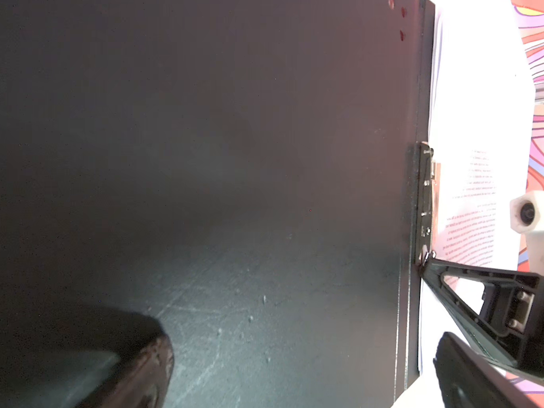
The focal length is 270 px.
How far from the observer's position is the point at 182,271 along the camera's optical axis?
0.10m

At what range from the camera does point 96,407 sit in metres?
0.07

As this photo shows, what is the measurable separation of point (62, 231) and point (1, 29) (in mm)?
50

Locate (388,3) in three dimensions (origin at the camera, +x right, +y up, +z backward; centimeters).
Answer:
(8.0, 12.8, -17.1)

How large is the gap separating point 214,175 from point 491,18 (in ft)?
1.42

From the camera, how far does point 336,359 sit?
162 mm

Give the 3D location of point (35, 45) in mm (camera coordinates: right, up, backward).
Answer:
(-63, 40, -78)

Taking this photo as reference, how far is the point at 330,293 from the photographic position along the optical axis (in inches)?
6.02

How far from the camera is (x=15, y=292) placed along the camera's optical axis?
0.08 m

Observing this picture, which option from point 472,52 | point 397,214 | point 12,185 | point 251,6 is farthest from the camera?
point 472,52

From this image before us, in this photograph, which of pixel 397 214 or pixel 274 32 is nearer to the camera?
pixel 274 32

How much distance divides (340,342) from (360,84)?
0.488ft

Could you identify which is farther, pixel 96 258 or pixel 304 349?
pixel 304 349

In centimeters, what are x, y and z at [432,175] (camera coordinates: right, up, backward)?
(14.4, 2.4, -22.3)

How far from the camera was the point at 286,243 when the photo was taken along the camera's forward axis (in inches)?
5.18

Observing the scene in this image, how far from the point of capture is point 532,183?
22.16 inches

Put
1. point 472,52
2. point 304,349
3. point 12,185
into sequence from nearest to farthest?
point 12,185 → point 304,349 → point 472,52

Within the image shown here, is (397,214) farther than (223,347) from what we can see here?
Yes

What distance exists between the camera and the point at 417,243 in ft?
0.73

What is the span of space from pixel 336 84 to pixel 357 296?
0.12m

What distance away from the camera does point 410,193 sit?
0.679ft

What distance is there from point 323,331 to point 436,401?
0.777 ft

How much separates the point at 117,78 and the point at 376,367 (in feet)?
0.73
